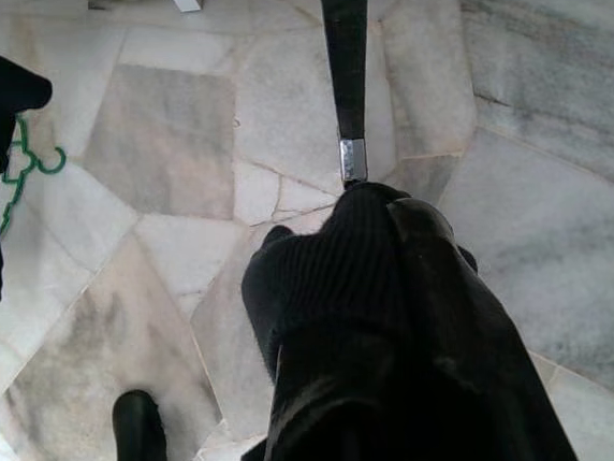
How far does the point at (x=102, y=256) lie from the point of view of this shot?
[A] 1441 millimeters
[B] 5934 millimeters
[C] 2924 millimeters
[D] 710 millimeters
D
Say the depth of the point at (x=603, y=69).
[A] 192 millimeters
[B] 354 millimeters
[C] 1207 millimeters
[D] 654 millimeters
D
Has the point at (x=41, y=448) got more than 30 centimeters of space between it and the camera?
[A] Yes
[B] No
A
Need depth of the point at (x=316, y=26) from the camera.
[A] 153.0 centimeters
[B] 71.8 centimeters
B
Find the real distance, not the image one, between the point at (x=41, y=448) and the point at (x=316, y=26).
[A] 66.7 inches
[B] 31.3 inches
B
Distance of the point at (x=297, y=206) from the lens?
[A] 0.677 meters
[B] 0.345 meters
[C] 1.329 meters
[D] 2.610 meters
A
